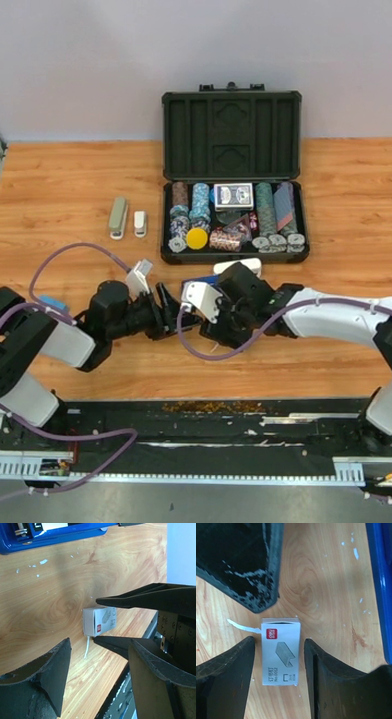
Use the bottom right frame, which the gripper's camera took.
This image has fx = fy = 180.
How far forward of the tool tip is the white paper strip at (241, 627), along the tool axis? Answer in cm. 0.8
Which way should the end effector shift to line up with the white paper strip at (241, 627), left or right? left
